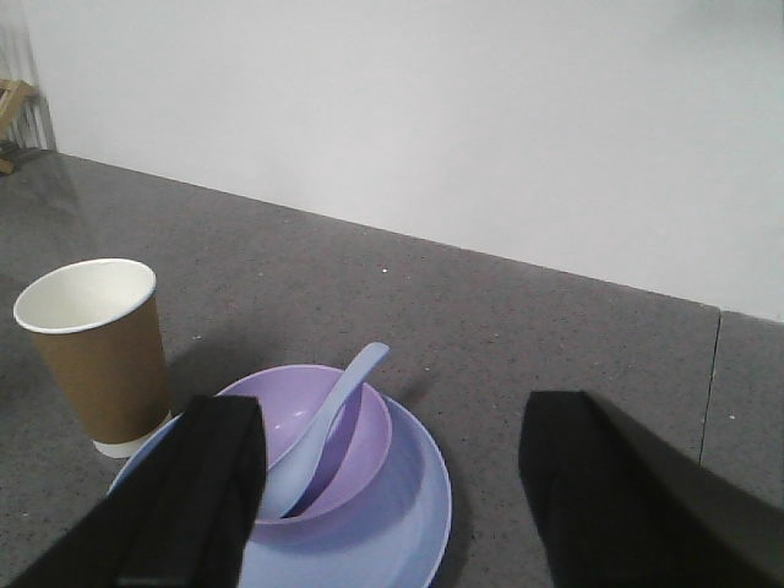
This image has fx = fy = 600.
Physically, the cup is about 13.8 cm in length.
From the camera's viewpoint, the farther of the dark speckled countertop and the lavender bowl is the dark speckled countertop.
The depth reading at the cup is 39.9 cm.
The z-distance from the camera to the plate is 41.3 cm.
